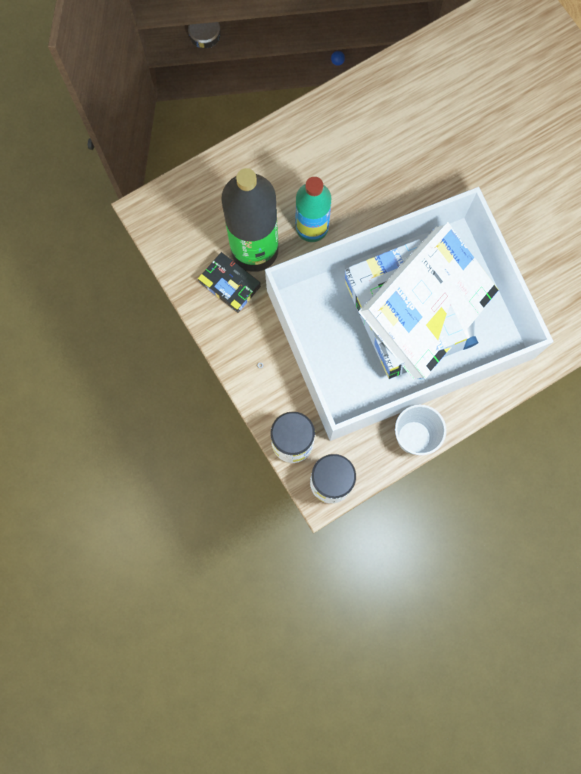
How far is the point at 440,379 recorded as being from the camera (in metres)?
1.62

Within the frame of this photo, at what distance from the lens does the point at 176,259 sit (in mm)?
1675

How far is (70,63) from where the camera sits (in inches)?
69.65

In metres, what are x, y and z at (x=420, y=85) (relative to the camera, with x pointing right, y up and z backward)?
(0.250, 0.581, -1.745)

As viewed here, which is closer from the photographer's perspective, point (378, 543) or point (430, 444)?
point (430, 444)

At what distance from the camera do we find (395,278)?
1.50 m

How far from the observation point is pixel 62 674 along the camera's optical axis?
2.30 meters

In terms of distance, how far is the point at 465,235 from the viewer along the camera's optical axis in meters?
1.68

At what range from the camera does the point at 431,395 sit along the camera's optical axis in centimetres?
156.0

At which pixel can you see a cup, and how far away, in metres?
(420, 430), 1.605 metres

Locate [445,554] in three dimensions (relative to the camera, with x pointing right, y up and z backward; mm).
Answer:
(405, -436, -2359)

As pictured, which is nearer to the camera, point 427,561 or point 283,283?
point 283,283

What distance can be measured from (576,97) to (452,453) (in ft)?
3.29

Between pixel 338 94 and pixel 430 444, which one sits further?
pixel 338 94

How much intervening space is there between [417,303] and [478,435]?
99.5 cm

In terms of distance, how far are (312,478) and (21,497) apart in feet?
3.88

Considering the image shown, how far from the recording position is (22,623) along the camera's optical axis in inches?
91.58

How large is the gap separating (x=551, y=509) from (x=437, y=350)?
3.409ft
